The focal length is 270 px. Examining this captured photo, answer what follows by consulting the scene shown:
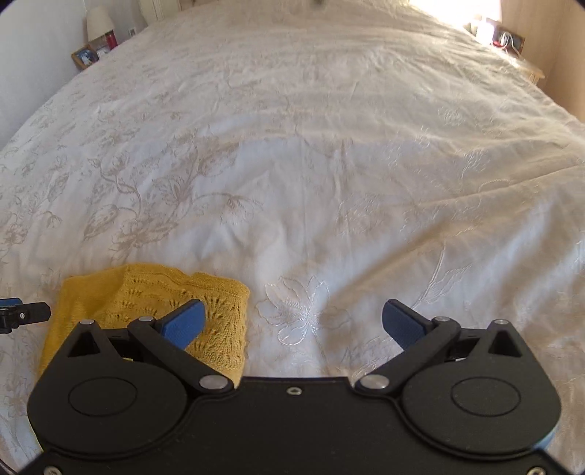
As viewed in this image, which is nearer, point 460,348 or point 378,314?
point 460,348

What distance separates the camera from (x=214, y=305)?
0.193 m

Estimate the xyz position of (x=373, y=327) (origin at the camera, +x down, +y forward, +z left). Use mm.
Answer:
(69, 201, -61)

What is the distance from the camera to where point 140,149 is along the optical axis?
35.2 centimetres

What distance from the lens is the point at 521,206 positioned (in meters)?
0.209

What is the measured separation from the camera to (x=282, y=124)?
1.141 ft

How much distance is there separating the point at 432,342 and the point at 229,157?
30.5 centimetres

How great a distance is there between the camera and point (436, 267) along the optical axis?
216 mm

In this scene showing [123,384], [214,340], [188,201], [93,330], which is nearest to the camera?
[123,384]

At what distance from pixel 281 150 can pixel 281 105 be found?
0.118 m

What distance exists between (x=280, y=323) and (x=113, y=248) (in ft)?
0.690

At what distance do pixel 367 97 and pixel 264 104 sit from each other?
167mm

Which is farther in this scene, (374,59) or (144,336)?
(374,59)

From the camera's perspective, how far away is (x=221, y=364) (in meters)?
0.167

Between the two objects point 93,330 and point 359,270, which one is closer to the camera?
point 93,330

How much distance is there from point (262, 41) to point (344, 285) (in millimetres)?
749

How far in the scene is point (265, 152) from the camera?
1.037 feet

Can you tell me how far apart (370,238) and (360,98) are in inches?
10.61

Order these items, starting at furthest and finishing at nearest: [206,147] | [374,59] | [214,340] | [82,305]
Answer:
[374,59]
[206,147]
[82,305]
[214,340]

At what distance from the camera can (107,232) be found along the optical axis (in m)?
0.275

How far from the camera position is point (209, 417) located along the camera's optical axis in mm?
45

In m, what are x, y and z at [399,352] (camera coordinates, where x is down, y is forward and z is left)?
(0.088, 0.189, -0.080)

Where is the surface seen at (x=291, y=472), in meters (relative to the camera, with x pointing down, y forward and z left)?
(0.039, 0.033, 0.001)
